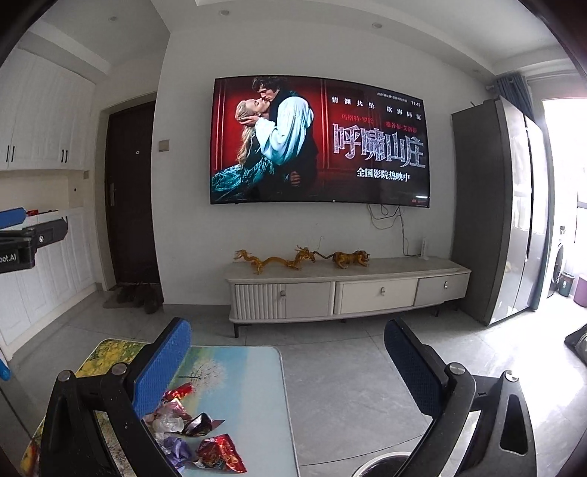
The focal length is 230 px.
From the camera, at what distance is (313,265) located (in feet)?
4.779

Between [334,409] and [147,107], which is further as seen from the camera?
[147,107]

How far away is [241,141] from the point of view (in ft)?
4.281

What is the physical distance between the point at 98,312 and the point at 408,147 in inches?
111.68

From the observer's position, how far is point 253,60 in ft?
4.185

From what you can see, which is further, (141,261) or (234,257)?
(141,261)

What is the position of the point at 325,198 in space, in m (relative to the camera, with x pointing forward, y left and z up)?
(1.426, -0.199, 0.253)

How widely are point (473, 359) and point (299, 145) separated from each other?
67.20 inches

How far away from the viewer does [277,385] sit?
425 mm

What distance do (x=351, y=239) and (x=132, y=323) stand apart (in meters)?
1.747

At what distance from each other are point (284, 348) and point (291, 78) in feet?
5.555

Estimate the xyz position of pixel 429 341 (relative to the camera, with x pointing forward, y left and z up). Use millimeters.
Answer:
(1178, -879, -642)

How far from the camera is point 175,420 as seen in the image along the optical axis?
0.271 meters

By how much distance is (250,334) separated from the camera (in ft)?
4.406

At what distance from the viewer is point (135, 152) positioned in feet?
6.063

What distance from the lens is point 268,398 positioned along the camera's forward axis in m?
0.386

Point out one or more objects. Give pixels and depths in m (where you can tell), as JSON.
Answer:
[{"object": "wall TV", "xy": [321, 144], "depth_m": 1.361}, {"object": "dark door", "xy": [130, 192], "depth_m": 1.905}, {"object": "TV cabinet", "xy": [348, 294], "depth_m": 1.331}, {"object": "red foil packet", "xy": [221, 454]}, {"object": "grey fridge", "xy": [493, 219]}]

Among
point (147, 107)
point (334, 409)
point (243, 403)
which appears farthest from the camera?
point (147, 107)
